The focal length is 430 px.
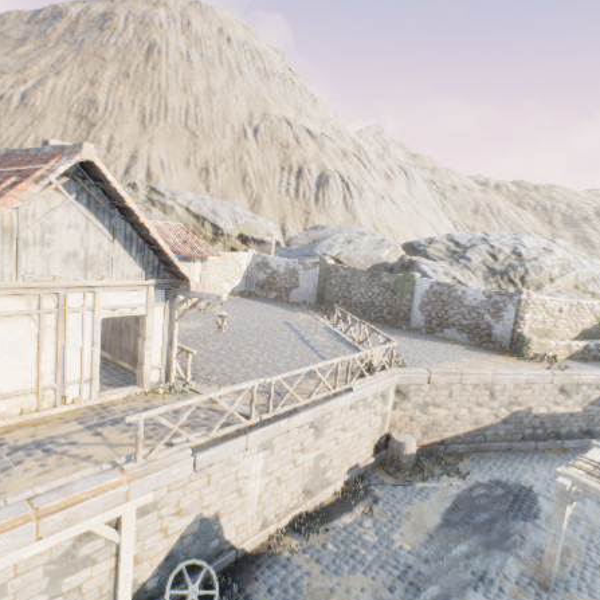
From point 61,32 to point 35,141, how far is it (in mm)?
34961

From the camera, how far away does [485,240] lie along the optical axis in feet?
109

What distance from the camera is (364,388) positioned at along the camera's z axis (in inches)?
551

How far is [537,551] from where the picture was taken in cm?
1182

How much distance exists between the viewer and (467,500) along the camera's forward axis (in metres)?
14.0

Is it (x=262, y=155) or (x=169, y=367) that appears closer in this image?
(x=169, y=367)

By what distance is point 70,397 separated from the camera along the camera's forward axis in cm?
1056

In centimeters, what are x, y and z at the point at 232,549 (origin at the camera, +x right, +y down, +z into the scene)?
(-159, 604, 1052)

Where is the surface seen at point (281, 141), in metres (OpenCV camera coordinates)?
(-2.68, -24.26, 65.84)

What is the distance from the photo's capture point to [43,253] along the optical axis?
9.46 metres

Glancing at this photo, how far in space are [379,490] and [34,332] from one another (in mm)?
11030

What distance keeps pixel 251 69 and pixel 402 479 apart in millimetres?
82532

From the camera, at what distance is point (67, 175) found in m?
9.51

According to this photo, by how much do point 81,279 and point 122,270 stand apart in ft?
3.25

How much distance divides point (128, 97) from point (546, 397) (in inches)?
2552

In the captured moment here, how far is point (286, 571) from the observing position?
10426 millimetres

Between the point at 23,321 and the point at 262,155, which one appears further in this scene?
the point at 262,155

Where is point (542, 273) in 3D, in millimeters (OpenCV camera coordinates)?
(16203, -1788, 27774)

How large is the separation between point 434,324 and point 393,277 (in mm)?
3636

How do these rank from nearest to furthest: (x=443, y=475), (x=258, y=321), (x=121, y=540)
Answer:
(x=121, y=540)
(x=443, y=475)
(x=258, y=321)

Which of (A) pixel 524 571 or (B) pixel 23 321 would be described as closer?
(B) pixel 23 321

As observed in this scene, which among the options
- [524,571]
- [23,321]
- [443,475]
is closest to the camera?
[23,321]

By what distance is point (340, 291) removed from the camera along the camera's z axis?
27697 millimetres
